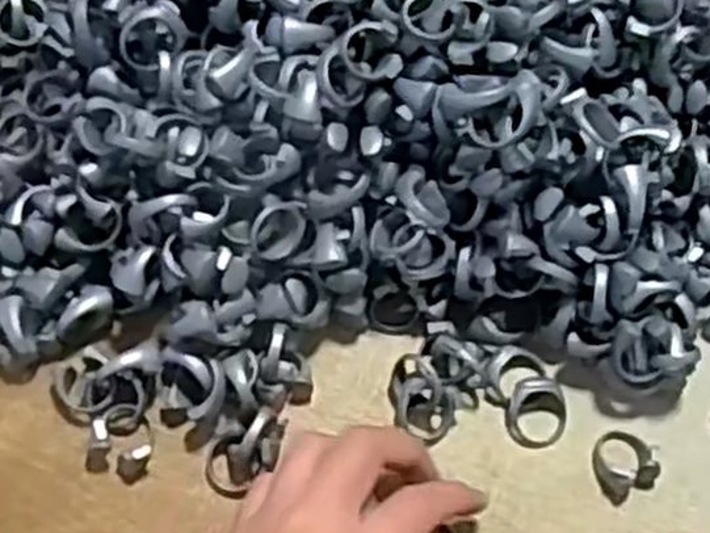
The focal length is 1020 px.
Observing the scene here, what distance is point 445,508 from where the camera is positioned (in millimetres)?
337

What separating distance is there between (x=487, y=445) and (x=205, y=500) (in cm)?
10.7

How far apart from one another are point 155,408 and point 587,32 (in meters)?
0.214

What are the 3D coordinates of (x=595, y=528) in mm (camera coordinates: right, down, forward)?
(88, 96, 374)

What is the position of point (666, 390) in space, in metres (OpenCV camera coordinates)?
(0.119, 0.047, 0.392)

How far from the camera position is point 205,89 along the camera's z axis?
36.2 centimetres

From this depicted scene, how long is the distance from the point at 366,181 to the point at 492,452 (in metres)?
0.112

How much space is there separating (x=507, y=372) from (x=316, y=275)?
0.269 feet

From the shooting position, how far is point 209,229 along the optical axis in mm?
362

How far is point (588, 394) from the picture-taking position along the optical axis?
0.393 m

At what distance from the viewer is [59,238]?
37.5 cm

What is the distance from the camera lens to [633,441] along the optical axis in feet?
1.266

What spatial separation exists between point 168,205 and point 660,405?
0.656ft

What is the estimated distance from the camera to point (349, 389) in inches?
15.47

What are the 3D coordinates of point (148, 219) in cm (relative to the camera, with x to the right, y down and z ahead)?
(-7.5, -1.7, 37.1)

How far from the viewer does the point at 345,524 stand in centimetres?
31.8

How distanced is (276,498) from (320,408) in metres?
0.056

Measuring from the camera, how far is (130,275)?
14.62 inches
